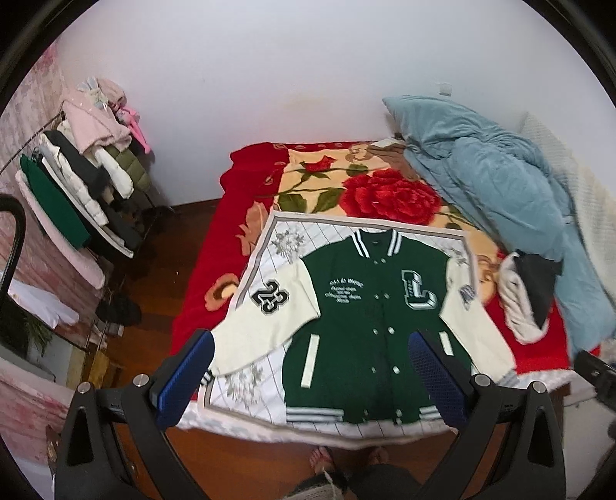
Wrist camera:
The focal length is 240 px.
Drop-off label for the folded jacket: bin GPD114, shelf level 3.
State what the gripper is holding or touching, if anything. The gripper is open and does not appear to be holding anything.
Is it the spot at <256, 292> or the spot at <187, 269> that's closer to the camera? the spot at <256, 292>
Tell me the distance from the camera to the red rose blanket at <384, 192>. 42.9 inches
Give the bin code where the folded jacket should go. Bin GPD114
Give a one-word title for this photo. Bedroom
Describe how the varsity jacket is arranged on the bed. It is laid out flat with its front facing up and its sleeves spread to the sides.
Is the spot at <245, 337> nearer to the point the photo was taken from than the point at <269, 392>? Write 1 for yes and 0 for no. 0
